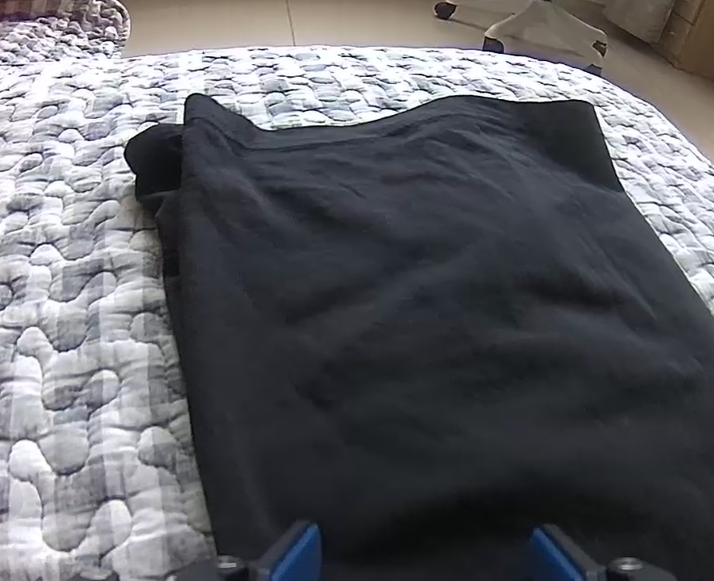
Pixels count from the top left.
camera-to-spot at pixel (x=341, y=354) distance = 8 in
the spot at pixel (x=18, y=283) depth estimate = 9 in
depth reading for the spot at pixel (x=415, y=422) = 7 in
